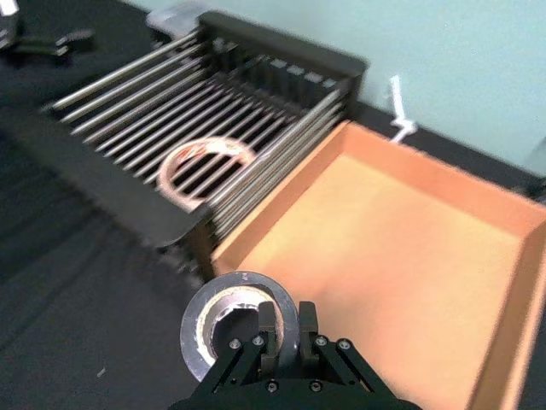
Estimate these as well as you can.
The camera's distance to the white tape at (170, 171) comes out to 0.322 m.
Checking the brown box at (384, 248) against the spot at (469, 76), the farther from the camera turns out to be the spot at (469, 76).
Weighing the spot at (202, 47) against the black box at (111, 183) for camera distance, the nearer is the black box at (111, 183).
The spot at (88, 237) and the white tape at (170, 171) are 0.094 m apart.
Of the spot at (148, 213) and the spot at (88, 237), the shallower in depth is the spot at (148, 213).
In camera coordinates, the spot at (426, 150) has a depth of 0.372 m.
